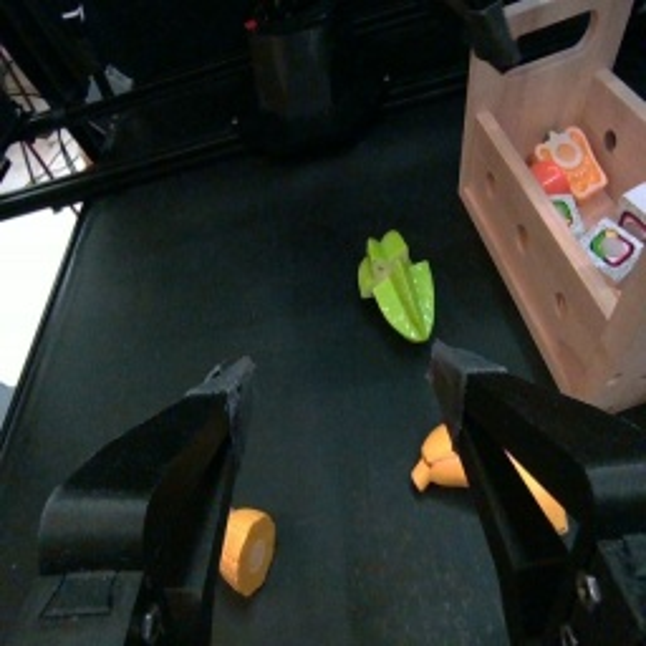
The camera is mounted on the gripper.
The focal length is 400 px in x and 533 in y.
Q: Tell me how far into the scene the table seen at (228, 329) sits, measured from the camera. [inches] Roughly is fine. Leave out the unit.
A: 14
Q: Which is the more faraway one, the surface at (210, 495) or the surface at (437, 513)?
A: surface at (437, 513)
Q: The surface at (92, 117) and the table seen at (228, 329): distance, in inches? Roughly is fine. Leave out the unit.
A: 17
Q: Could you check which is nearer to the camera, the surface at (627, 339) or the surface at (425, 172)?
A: surface at (627, 339)
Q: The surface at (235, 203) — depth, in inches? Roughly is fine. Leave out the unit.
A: 18
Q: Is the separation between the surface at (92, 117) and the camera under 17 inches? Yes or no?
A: No.
